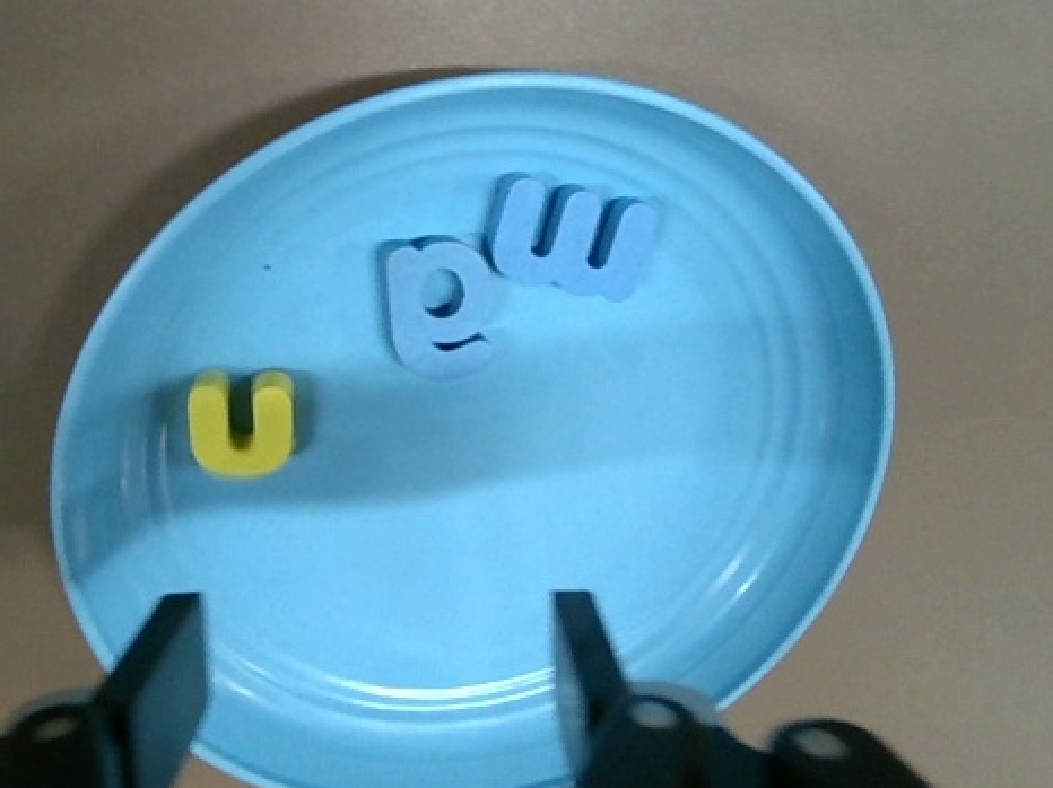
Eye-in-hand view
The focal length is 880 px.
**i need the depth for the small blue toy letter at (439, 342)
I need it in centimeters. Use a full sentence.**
Looking through the camera, the small blue toy letter at (439, 342) is about 20.0 centimeters away.

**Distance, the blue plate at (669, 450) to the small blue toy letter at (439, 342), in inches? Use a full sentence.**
Between the blue plate at (669, 450) and the small blue toy letter at (439, 342), the distance is 2.9 inches.

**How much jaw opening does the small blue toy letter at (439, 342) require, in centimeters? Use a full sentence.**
A gripper closing on the small blue toy letter at (439, 342) needs an opening of about 2.4 centimeters.

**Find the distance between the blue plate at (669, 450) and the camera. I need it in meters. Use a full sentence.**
In this image, the depth of the blue plate at (669, 450) is roughly 0.228 meters.

